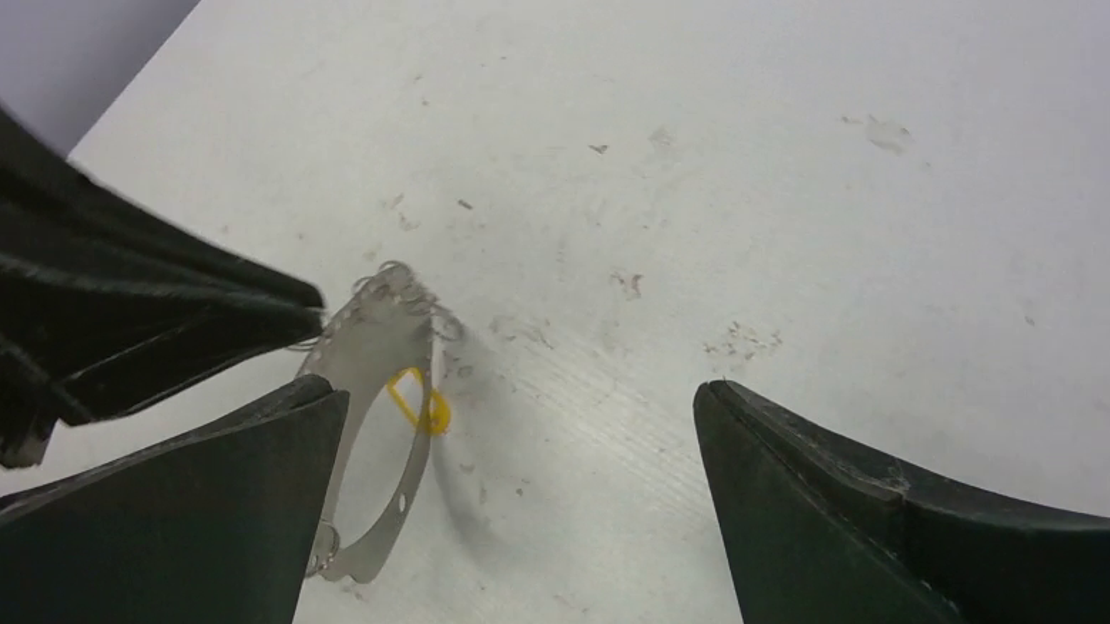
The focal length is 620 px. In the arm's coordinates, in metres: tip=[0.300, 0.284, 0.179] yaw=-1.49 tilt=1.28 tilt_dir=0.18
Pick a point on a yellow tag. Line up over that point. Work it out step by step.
Yellow tag: pixel (438, 409)
Going straight down, the gripper lands at: (634, 482)
Error right in the picture ~ -0.109 m
Error up in the picture ~ 0.045 m
Picture right, in the arm's axes = (cos(yaw), sin(yaw)) = (cos(-1.49), sin(-1.49)) = (0.081, -0.997)
Picture up, in the arm's axes = (-sin(yaw), cos(yaw)) = (0.997, 0.081)
Move = error right * picture right + error up * picture up = -0.109 * (0.081, -0.997) + 0.045 * (0.997, 0.081) = (0.036, 0.112) m
New position = tip + move = (0.300, 0.284) + (0.036, 0.112) = (0.336, 0.396) m
Distance to move = sqrt(0.036**2 + 0.112**2) = 0.118 m
Already lined up (within 0.02 m)? 0.118 >= 0.02, so no
